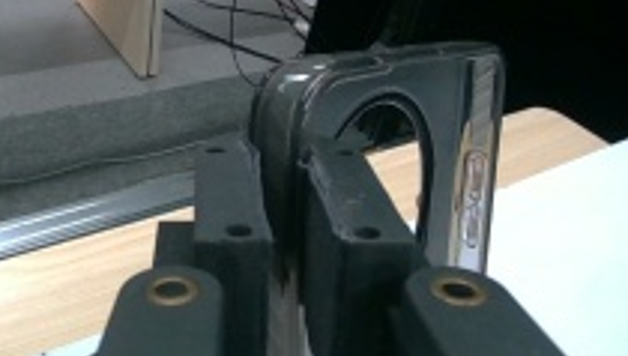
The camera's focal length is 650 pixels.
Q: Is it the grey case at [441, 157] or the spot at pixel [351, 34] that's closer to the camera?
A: grey case at [441, 157]
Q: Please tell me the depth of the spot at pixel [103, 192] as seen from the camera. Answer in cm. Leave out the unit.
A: 144.4
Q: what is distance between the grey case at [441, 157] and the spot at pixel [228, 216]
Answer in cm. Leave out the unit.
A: 8.3
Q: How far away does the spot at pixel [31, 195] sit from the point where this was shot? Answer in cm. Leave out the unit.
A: 138.9
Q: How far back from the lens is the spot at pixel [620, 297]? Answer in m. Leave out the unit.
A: 0.507
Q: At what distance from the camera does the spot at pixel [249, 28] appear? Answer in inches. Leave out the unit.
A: 87.1
